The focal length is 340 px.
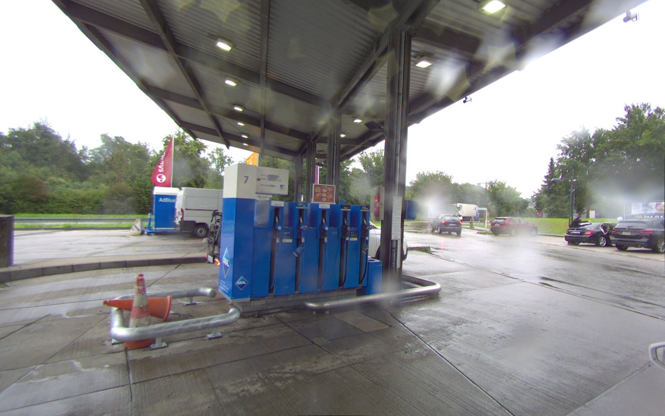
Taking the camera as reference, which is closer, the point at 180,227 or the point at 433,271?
the point at 433,271

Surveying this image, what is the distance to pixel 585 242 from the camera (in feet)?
67.3

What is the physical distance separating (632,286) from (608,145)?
157 ft

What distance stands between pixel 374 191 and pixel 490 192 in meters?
79.6

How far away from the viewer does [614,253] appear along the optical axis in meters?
14.2

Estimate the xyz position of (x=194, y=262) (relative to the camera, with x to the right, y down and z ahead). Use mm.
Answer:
(-3617, 1292, 8766)

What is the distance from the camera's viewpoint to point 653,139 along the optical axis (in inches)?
1539

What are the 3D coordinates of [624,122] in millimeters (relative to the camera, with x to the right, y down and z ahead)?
(42653, -12374, 50237)

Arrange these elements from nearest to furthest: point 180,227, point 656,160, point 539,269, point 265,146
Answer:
point 539,269 → point 180,227 → point 265,146 → point 656,160

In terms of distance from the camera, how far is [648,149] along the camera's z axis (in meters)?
40.1

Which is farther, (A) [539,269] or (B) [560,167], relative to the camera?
(B) [560,167]

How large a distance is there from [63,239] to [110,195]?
27258 millimetres

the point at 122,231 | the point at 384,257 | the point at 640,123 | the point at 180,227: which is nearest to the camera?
the point at 384,257

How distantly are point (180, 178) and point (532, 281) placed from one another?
40210 millimetres

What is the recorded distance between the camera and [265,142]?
22.1m

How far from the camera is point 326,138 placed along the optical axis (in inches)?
476

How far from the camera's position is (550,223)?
125 feet

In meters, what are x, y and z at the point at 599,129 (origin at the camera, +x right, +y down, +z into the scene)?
(32.91, -9.70, 42.52)

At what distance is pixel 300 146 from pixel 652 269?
1680 cm

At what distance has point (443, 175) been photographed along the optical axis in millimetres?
78064

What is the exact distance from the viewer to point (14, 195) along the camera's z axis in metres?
33.7

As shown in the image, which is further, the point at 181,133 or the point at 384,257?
the point at 181,133

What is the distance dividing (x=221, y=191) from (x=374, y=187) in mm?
2901
